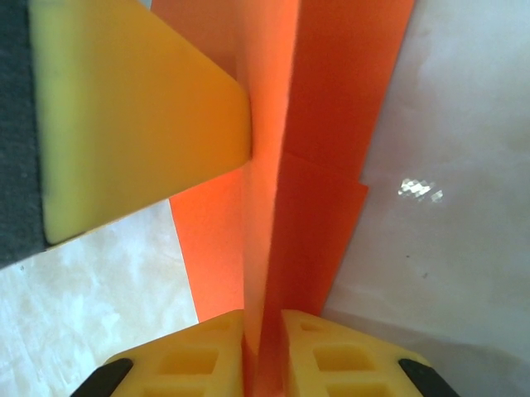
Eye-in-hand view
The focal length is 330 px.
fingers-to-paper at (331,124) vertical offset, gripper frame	Up 5.5 cm.
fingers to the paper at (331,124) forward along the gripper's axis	1.1 cm.
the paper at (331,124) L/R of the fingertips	Right.
